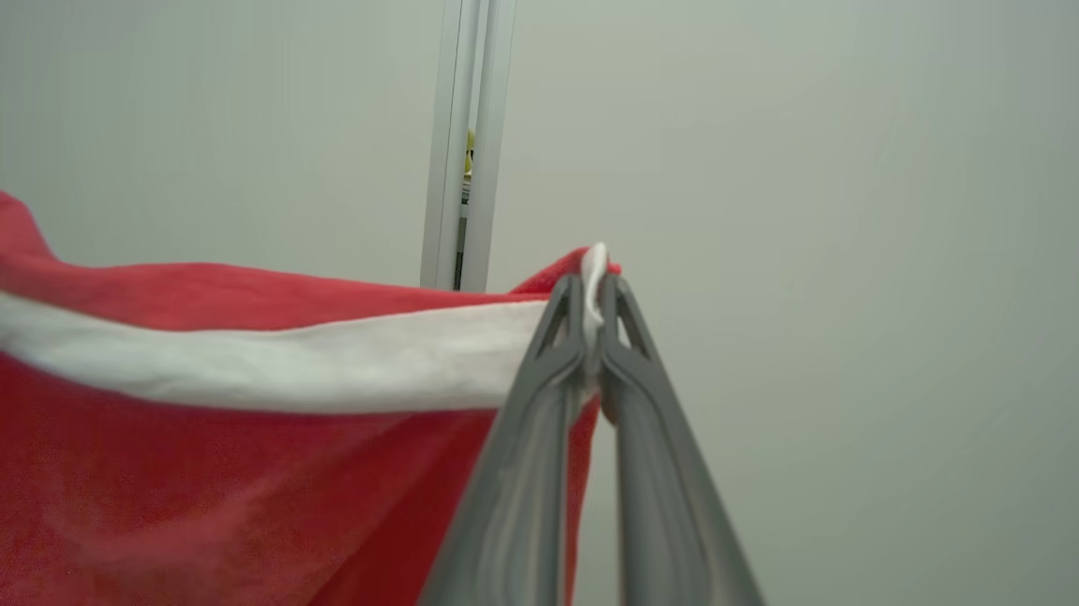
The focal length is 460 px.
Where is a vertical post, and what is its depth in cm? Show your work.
Position in the image: (474, 110)
Endpoints: (436, 106), (504, 113)
Size in pixels = sqrt((504 - 436)^2 + (113 - 106)^2) = 68 px
Physical size ≈ 8.1 cm
Distance from the camera = focal length * physical size / size in pixels = 460 * 8.1 / 68 = 54.8 cm
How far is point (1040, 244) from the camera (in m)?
0.513
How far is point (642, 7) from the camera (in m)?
0.512
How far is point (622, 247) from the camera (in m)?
0.530
